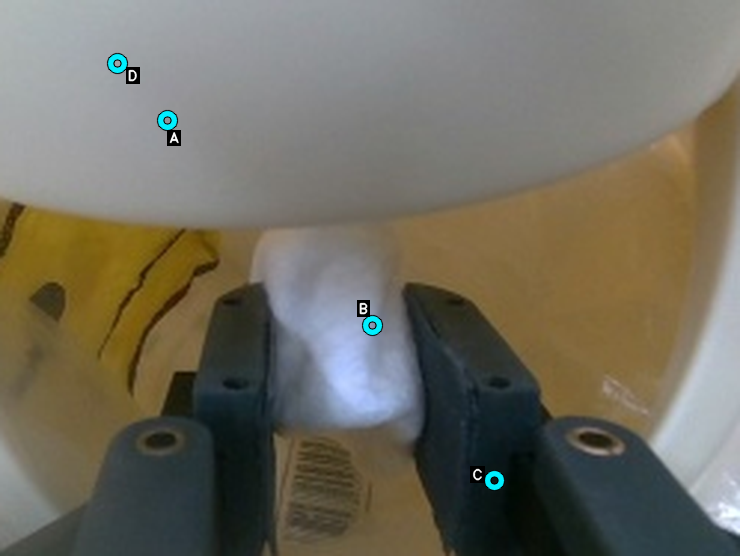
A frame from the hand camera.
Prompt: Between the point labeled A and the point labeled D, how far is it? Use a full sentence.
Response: As the crow flies, the point labeled D to the point labeled A is 0.3 inches.

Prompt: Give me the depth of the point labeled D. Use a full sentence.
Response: Relative to the camera, the point labeled D sits at a depth of 2.8 inches.

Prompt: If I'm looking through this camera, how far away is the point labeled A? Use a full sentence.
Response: The z-distance from the camera to the point labeled A is 3.0 inches.

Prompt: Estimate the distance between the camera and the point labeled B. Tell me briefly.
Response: The depth of the point labeled B is 3.8 inches.

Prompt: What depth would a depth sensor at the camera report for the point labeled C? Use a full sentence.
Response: In this image, the depth of the point labeled C is roughly 3.1 inches.

